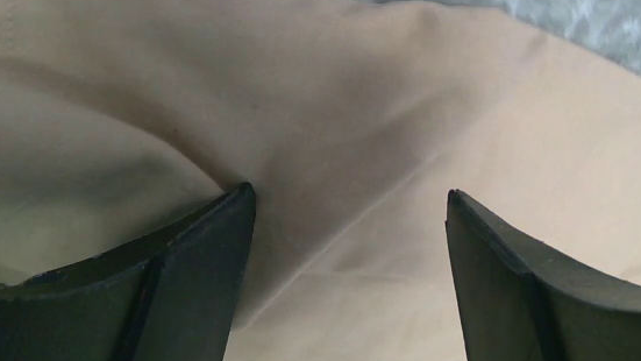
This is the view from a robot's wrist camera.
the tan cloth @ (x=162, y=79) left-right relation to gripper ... left
